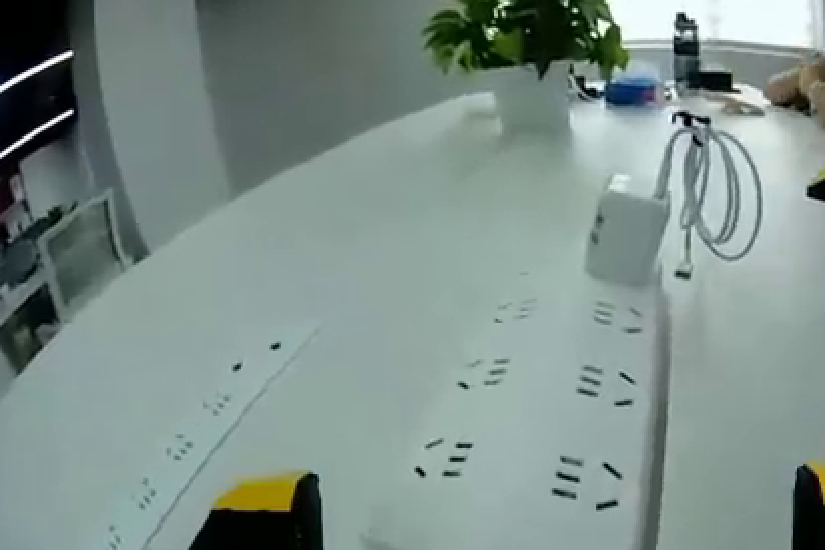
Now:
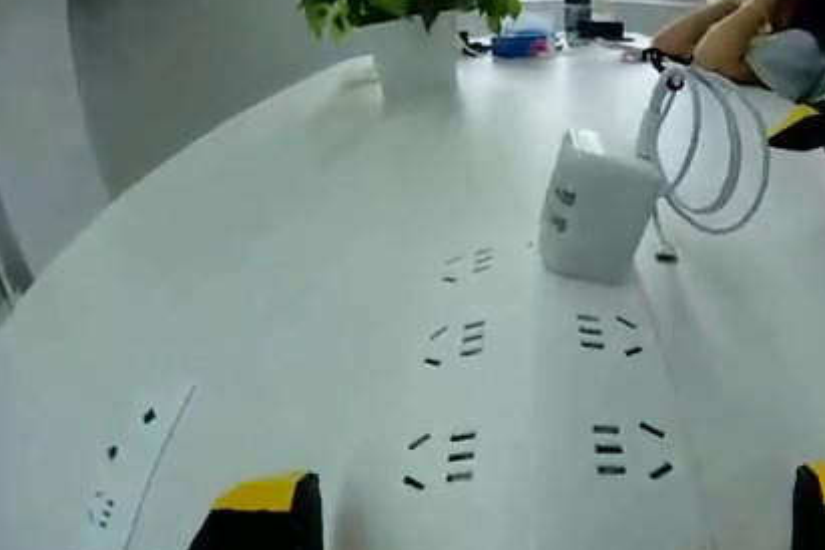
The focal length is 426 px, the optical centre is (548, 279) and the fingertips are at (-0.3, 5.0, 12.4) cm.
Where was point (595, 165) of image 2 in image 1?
[618, 199]
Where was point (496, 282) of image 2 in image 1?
[550, 295]
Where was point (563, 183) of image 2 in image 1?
[600, 212]
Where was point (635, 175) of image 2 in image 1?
[649, 208]
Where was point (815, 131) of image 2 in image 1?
out of view
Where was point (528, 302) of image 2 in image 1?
[571, 310]
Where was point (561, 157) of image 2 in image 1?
[602, 193]
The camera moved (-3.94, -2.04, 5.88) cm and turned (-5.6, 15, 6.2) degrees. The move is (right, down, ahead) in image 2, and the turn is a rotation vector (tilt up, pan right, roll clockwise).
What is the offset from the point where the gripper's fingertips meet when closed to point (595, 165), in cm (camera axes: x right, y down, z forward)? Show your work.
Match in image 1: (618, 199)
Lens distortion: small
With the camera's turn undone = (618, 199) rotated by (5.6, -15, -6.2) degrees = (495, 154)
Parallax in x = 495 - 595 = -100 px
Pixels from centre = 495 - 548 = -53 px
Depth = (focal length * move right - pixels from centre * move ahead) / parallax = (426 * (-3.94) - (-53) * 5.88) / (-100) = (-1678.44 - (-311.64)) / (-100) = -1366.8 / (-100) = 13.7 cm
Right of the camera = (x - centre x) * depth / focal length = (595 - 548) * 13.7 / 426 = 1.5 cm
Down from the camera = (y - centre y) * depth / focal length = (165 - 279) * 13.7 / 426 = -3.7 cm
Offset = (right, down, depth) - fingertips = (1.5, -3.7, 13.7) - (-0.3, 5.0, 12.4) = (1.8, -8.7, 1.3) cm
Between the fingers? no
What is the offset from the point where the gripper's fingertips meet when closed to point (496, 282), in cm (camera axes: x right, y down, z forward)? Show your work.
Match in image 1: (550, 295)
Lens distortion: small
With the camera's turn undone = (550, 295) rotated by (5.6, -15, -6.2) degrees = (436, 259)
Parallax in x = 436 - 496 = -60 px
Pixels from centre = 436 - 548 = -112 px
Depth = (focal length * move right - pixels from centre * move ahead) / parallax = (426 * (-3.94) - (-112) * 5.88) / (-60) = (-1678.44 - (-658.56)) / (-60) = -1019.88 / (-60) = 17.0 cm
Right of the camera = (x - centre x) * depth / focal length = (496 - 548) * 17.0 / 426 = -2.1 cm
Down from the camera = (y - centre y) * depth / focal length = (282 - 279) * 17.0 / 426 = 0.1 cm
Offset = (right, down, depth) - fingertips = (-2.1, 0.1, 17.0) - (-0.3, 5.0, 12.4) = (-1.8, -4.9, 4.6) cm
Between the fingers? no
